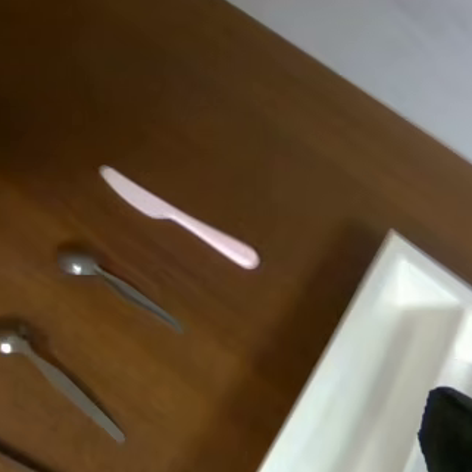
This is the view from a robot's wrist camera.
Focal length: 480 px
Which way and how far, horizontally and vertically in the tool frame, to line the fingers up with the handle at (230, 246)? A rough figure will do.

To center the handle at (230, 246) on the tool axis, the gripper moves 3 cm to the right and 13 cm down.

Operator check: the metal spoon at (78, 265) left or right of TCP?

In the photo, the metal spoon at (78, 265) is found to the left of the gripper.

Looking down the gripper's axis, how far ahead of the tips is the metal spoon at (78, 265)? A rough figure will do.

Looking down the gripper's axis, the fingertips are behind the metal spoon at (78, 265) by 29 cm.

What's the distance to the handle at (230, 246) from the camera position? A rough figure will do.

The handle at (230, 246) has a depth from the camera of 45 cm.

